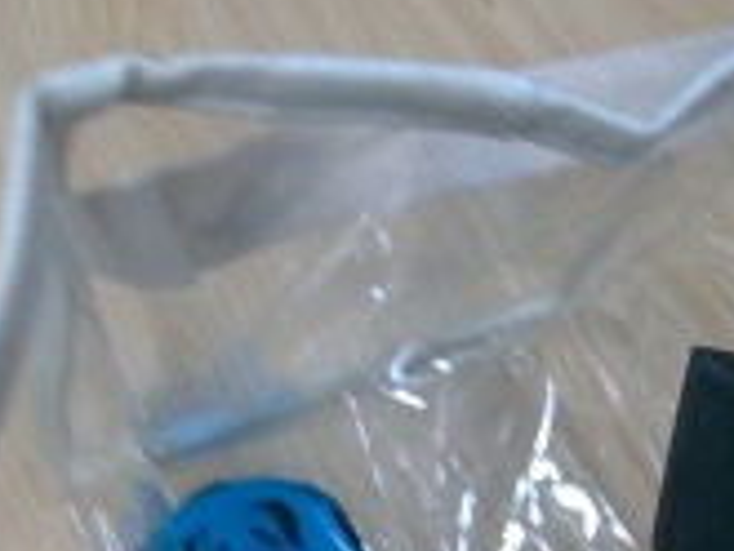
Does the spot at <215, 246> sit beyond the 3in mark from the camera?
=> Yes.
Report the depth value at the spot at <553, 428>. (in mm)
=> 357mm.
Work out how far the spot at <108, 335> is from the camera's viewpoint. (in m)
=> 0.346m.
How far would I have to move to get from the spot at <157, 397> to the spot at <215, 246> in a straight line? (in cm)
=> 16.3cm.
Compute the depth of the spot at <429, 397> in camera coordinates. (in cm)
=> 35.6cm.
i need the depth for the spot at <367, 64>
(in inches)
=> 5.9in.
